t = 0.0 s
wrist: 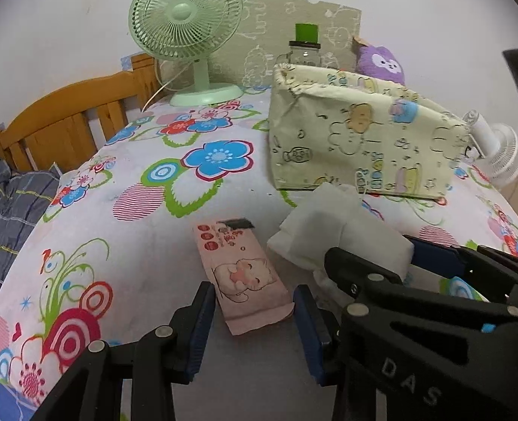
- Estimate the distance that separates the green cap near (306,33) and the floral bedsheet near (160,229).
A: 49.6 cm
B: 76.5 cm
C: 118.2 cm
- A
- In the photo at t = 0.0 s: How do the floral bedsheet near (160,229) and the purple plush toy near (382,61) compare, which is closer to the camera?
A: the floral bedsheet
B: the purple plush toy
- A
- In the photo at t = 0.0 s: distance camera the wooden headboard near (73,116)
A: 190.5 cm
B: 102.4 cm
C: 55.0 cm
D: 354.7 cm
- C
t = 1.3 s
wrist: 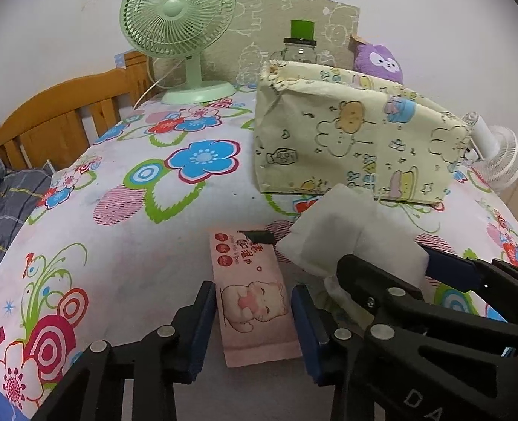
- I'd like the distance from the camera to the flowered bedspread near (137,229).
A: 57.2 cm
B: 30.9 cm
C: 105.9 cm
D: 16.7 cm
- D
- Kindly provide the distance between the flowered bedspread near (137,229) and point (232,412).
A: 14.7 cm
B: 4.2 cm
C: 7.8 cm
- A
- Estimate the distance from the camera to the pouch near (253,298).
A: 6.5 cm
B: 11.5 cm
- B
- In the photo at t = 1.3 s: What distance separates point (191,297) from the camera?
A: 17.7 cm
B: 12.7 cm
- B
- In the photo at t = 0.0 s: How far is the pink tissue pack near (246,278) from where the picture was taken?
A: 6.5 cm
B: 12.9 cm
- B
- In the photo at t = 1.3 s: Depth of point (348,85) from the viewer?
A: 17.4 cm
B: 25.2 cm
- B
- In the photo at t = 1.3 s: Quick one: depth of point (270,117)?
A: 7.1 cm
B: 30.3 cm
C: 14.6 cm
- C
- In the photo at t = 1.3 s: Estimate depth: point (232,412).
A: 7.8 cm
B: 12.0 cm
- A
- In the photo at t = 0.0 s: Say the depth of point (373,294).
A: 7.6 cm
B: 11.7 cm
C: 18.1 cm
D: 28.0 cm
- A
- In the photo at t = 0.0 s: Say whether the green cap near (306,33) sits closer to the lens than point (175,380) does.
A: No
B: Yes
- A
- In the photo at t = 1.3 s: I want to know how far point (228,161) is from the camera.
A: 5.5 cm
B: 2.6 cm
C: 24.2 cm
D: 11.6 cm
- C
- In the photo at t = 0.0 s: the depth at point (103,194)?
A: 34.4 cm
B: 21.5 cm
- B
